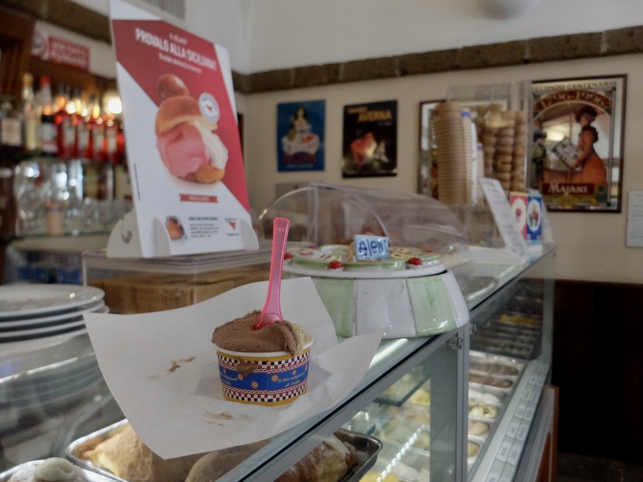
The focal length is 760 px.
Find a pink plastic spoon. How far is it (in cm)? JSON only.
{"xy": [274, 274], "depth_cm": 59.3}
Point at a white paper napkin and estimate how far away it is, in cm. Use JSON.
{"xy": [190, 378], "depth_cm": 57.8}
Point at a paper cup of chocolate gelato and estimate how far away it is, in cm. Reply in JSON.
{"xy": [262, 360], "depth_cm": 55.3}
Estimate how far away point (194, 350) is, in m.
0.617
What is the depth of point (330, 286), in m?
0.745
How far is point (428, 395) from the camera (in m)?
0.862
